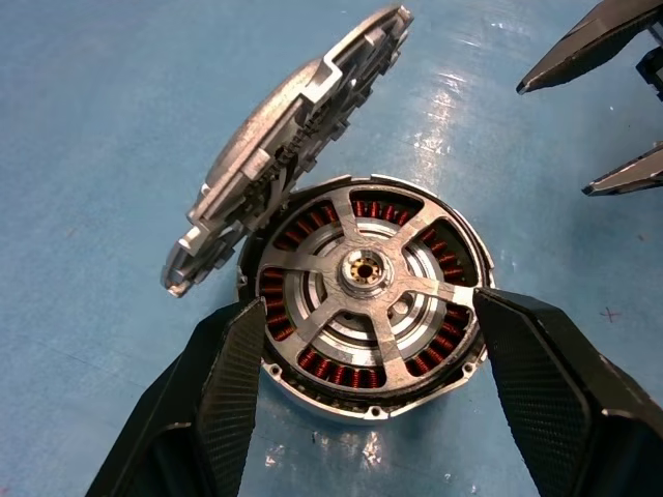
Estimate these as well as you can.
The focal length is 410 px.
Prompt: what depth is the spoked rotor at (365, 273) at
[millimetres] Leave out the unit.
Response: 144

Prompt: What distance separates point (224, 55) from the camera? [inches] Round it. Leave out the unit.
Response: 9

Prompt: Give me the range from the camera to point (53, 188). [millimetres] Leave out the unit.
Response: 186

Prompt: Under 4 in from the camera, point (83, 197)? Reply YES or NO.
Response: NO.

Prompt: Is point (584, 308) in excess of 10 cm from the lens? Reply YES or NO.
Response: YES.

